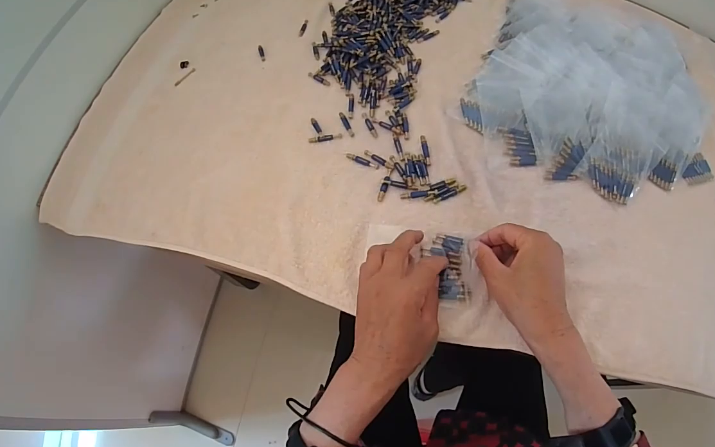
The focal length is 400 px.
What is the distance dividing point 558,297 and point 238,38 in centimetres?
59.5

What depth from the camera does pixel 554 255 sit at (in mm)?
311

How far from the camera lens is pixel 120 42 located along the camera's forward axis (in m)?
0.655

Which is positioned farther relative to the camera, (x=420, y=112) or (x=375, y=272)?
(x=420, y=112)

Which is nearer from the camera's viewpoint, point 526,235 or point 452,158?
point 526,235

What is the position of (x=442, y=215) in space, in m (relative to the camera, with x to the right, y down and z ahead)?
(0.088, -0.009, 0.405)

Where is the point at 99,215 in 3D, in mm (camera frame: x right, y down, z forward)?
(-377, -27, 486)

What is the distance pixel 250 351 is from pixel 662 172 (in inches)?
45.77

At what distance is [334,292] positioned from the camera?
1.273 ft

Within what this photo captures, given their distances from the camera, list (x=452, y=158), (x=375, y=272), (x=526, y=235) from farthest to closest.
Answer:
(x=452, y=158) → (x=375, y=272) → (x=526, y=235)

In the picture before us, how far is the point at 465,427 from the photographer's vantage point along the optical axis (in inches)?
19.41

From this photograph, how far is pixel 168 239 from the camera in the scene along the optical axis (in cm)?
44.7

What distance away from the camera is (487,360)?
0.580 metres

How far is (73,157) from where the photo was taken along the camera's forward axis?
559mm

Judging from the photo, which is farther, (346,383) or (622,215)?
(622,215)

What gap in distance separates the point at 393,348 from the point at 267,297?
97.8 cm

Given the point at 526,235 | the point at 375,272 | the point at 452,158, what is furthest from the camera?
the point at 452,158

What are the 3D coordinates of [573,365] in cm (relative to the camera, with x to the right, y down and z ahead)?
(17.4, 11.1, 26.9)

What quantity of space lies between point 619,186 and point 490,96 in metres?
0.187

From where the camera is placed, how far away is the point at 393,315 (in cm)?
32.0

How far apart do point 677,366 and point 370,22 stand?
0.592m

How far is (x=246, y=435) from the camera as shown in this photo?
1044mm

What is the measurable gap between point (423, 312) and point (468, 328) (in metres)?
0.056
